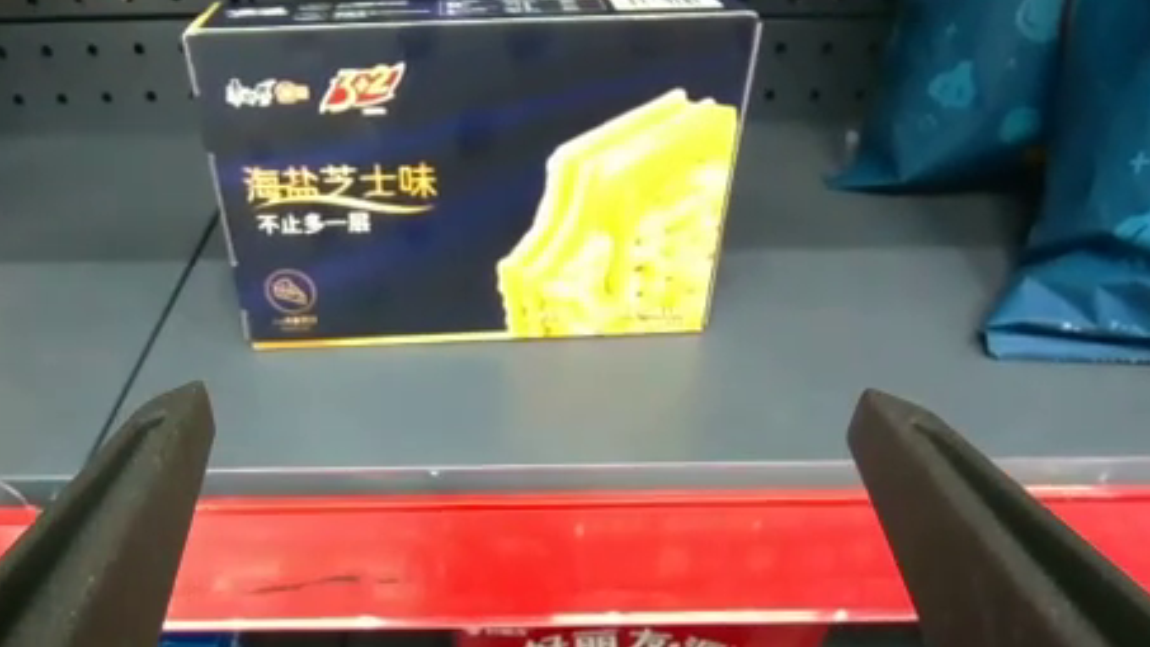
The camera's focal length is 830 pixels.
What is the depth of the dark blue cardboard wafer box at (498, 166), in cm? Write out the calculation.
Physical size ≈ 16.7 cm
Edges: (213, 177), (733, 158)
Size in pixels = sqrt((733 - 213)^2 + (177 - 158)^2) = 520 px
Distance from the camera = focal length * physical size / size in pixels = 830 * 16.7 / 520 = 26.7 cm
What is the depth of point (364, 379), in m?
0.287
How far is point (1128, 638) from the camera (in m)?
0.081
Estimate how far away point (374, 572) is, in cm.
24.9
